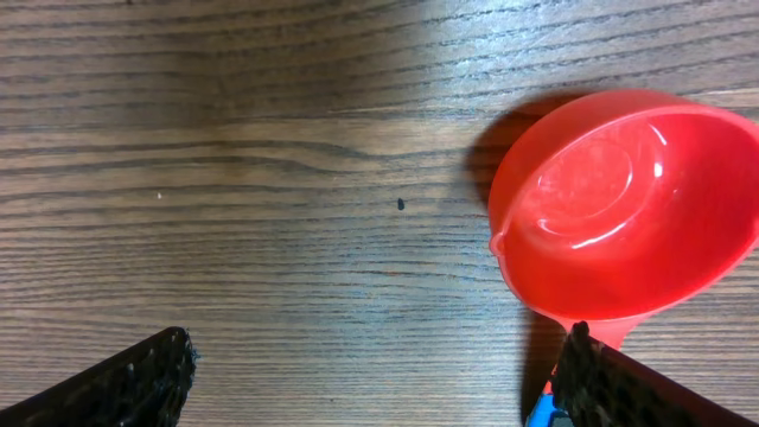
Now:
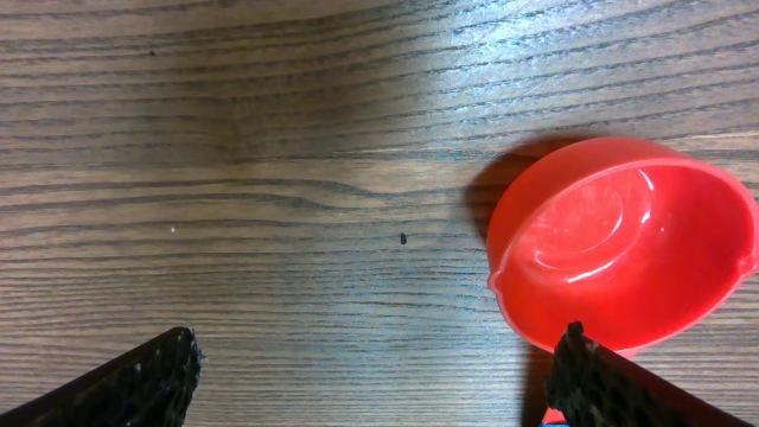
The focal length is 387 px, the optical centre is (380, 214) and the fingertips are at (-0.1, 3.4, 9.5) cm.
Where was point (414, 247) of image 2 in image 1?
[412, 213]
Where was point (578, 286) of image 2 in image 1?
[584, 253]
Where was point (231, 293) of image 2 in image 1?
[223, 263]
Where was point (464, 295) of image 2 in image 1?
[464, 264]
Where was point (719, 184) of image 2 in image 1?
[738, 133]
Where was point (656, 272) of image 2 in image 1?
[668, 236]
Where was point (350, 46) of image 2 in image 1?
out of view
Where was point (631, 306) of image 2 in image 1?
[640, 273]
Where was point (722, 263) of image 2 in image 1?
[739, 225]
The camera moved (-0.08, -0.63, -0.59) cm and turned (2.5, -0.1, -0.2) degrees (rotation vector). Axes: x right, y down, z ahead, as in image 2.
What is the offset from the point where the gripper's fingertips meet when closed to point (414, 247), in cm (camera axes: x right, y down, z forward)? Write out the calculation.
In image 1: (412, 213)
Lens distortion: small
Corrected for the turn = (412, 213) rotated by (-2.5, 0.1, 0.2) degrees = (413, 230)
Disparity in y = 230 − 247 = -17 px
Pixels from centre = 230 − 214 = 16 px
Depth = (focal length × move down − pixels from centre × move ahead) / disparity = (387 × (-0.63) − 16 × (-0.59)) / (-17) = (-243.81 − (-9.44)) / (-17) = -234.37 / (-17) = 13.8 cm
Right of the camera = (x − centre x) × depth / focal length = (414 − 380) × 13.8 / 387 = 1.2 cm
Down from the camera = (y − centre y) × depth / focal length = (247 − 214) × 13.8 / 387 = 1.2 cm
Offset = (right, down, depth) − fingertips = (1.2, 1.2, 13.8) − (-0.1, 3.4, 9.5) = (1.3, -2.2, 4.3) cm
Would the fingertips close on that exact spot? no
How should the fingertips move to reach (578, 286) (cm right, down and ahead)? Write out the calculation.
In image 1: (584, 253)
Lens distortion: small, but the shift is too small to rely on once the turn is undone
Depth by eye ≈ 12.9 cm
Right of the camera = (x − centre x) × depth / focal length = (578 − 380) × 12.9 / 387 = 6.6 cm
Down from the camera = (y − centre y) × depth / focal length = (286 − 214) × 12.9 / 387 = 2.4 cm
Offset = (right, down, depth) − fingertips = (6.6, 2.4, 12.9) − (-0.1, 3.4, 9.5) = (6.7, -1.0, 3.4) cm
Would the fingertips close on that exact spot? no
